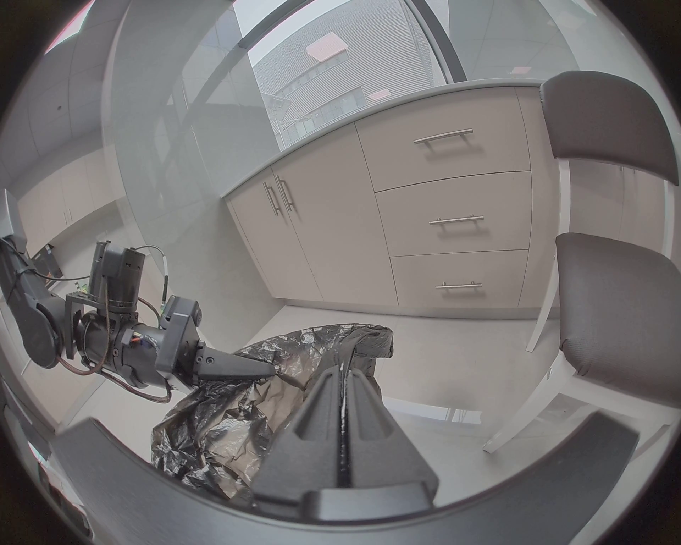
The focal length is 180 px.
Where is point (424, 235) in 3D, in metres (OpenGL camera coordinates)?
(0.256, 0.115, -0.527)

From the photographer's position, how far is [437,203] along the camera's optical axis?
461 millimetres

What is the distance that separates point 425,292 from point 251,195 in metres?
0.846

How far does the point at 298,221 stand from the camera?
718 mm

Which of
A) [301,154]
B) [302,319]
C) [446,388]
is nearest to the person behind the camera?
[446,388]

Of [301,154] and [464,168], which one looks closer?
[464,168]

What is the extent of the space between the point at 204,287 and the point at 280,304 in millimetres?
513

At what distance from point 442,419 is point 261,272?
42.50 inches

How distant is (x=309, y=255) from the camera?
79.2 cm

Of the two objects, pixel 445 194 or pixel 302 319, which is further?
pixel 302 319

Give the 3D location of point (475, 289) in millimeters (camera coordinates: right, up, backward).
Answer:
(455, -56, -532)

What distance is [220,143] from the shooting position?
0.781m

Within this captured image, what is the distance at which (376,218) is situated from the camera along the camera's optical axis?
57.1cm

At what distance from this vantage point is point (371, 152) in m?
0.466

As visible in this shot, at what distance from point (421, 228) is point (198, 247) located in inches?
37.80

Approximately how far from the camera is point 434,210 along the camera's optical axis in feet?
1.559

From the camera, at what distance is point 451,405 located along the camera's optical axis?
412mm

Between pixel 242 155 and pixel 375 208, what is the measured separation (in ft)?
3.072

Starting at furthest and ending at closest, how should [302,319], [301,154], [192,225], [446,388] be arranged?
[302,319]
[192,225]
[301,154]
[446,388]

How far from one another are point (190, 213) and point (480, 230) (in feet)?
3.807

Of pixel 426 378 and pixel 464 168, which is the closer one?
pixel 464 168

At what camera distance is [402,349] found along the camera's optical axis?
0.658m

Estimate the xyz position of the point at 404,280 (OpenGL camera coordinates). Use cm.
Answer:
(23.2, -2.7, -64.4)
